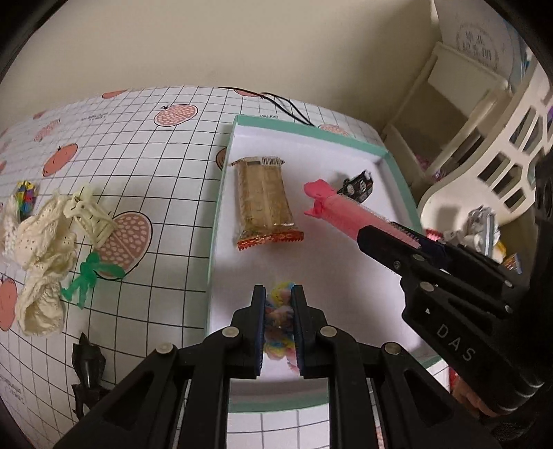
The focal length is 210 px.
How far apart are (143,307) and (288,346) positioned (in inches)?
4.56

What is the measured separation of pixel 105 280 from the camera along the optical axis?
0.135 metres

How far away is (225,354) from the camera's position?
0.221 feet

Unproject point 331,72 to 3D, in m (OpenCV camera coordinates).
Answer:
(0.121, -0.357, 0.344)

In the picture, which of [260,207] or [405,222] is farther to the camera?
[405,222]

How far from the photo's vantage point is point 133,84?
0.310m

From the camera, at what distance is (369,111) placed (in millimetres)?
423

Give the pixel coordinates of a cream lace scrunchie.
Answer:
[43, 248]

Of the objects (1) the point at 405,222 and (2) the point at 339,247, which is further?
(1) the point at 405,222

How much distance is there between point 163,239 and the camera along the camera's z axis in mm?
168

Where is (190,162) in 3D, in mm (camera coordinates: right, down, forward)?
(-96, -84, 215)

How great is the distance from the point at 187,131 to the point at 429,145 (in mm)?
629

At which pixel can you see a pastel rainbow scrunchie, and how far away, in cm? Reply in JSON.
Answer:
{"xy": [281, 323], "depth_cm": 10.6}

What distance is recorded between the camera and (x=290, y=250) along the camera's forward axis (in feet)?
0.620

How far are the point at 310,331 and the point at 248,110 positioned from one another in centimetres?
32.8

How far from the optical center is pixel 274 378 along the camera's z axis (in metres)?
0.135

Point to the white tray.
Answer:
(221,193)

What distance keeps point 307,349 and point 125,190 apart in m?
0.221

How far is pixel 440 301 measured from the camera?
0.199 feet

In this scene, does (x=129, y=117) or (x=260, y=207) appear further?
(x=129, y=117)

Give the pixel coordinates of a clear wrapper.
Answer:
(264, 201)
